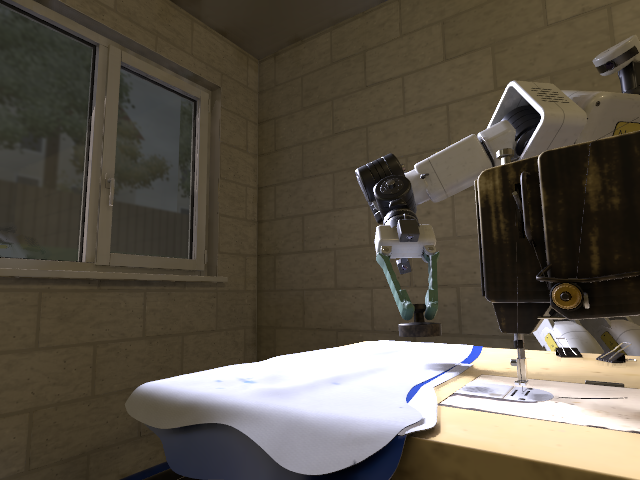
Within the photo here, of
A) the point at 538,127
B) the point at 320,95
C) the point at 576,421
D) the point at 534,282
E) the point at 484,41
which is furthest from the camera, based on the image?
the point at 320,95

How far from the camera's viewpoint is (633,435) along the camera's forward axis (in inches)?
11.59

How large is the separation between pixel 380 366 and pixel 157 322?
171.1cm

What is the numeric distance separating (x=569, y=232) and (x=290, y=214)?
2.18 metres

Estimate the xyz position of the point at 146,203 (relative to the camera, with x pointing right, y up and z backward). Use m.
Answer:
(-1.693, 0.356, -3.963)

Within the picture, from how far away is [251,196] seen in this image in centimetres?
264.5

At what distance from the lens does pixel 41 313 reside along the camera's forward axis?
5.254ft

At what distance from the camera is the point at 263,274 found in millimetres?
2591

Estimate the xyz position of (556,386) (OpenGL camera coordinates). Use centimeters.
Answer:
(26.3, -16.3, -45.2)

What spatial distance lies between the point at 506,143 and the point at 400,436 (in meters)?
0.90

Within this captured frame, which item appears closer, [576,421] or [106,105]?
[576,421]

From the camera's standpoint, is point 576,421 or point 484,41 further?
point 484,41

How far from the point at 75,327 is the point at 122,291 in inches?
9.73

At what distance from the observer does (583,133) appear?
0.98m

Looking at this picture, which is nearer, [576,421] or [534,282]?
[576,421]

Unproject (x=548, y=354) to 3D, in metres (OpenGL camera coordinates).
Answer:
(0.386, -0.194, -0.687)

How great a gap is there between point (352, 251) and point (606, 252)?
1.87m

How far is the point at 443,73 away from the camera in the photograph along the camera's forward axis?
6.693ft

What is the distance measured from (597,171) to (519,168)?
6.7 centimetres

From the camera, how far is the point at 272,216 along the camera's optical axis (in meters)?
2.60

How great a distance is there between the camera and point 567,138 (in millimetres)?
946

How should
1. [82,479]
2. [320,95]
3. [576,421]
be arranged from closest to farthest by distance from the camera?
[576,421] → [82,479] → [320,95]

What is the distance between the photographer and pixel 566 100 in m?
0.96
